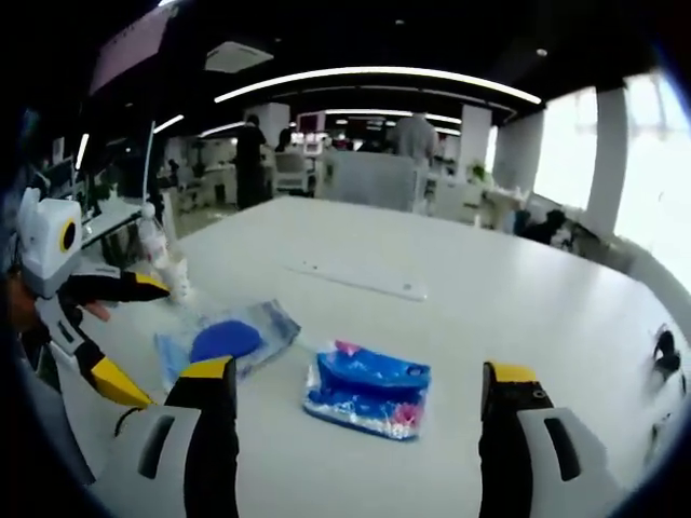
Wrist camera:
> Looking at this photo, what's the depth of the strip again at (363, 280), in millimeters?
Close to 456 millimeters.
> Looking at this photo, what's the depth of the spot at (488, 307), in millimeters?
Close to 392 millimeters.
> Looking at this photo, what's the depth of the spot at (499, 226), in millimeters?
Close to 3106 millimeters.
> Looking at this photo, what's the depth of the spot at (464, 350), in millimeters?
Close to 299 millimeters.
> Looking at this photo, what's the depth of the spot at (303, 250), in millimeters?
Close to 561 millimeters.
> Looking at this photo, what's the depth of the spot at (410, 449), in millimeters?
Close to 173 millimeters.
